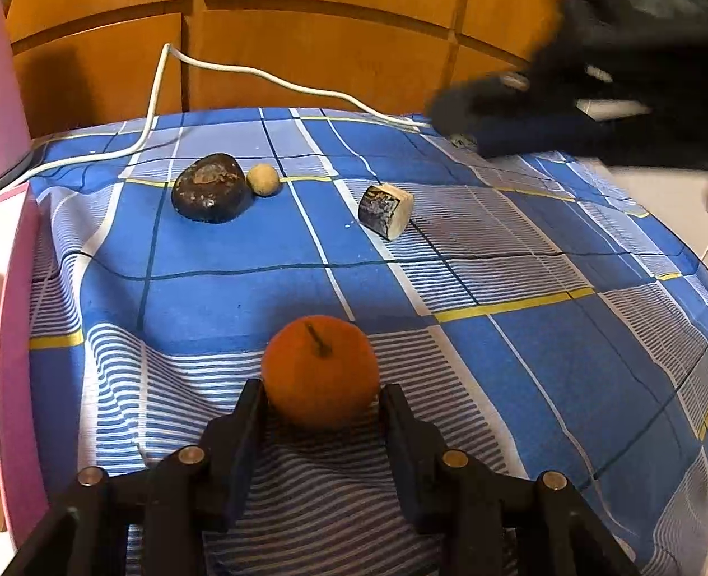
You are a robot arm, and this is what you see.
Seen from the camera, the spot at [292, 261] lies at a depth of 18.2 cm.
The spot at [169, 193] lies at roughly 20.9 cm from the camera.
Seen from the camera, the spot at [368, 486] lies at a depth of 9.6 cm.
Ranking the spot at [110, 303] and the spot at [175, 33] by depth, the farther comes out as the spot at [175, 33].
